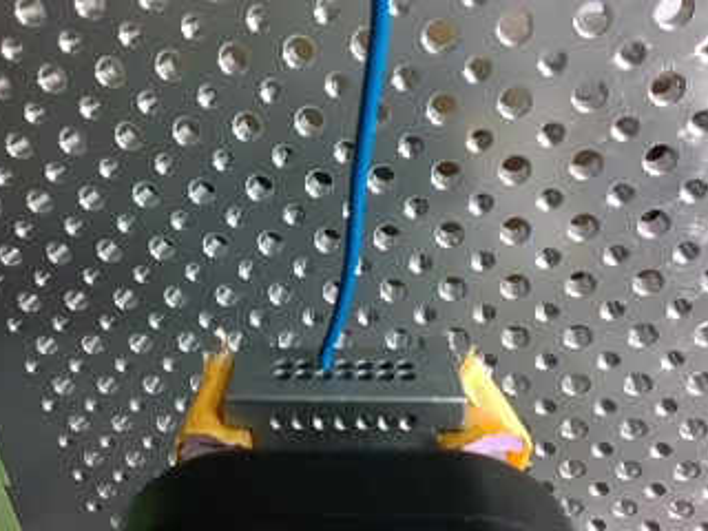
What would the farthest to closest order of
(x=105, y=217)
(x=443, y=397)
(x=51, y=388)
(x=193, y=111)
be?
(x=51, y=388) → (x=105, y=217) → (x=193, y=111) → (x=443, y=397)

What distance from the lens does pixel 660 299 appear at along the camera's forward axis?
0.216m

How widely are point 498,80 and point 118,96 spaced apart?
0.116 m

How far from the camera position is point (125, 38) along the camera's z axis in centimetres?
20.0

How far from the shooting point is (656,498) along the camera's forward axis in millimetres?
256

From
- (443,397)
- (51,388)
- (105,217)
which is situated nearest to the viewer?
(443,397)

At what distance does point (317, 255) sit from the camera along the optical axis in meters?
0.226

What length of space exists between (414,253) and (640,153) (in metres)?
0.073

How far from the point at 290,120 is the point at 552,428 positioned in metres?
0.145

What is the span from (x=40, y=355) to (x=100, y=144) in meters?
0.099

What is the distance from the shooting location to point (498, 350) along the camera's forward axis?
234 mm

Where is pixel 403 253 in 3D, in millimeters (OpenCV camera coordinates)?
(16, -4, 221)

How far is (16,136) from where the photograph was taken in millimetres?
222

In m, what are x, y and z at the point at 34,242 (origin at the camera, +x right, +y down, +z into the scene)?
(-0.116, -0.008, 0.240)

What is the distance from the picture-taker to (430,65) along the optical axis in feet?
0.629

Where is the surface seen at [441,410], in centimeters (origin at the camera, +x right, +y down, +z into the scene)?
(1.4, 2.3, 10.3)

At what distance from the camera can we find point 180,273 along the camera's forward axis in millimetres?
237

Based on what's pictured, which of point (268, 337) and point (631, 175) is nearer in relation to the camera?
point (631, 175)

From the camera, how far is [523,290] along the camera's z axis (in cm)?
22.3

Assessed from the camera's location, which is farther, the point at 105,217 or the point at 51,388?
the point at 51,388

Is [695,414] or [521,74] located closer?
[521,74]

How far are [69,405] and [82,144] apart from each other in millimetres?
118

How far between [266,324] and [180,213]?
5.1cm
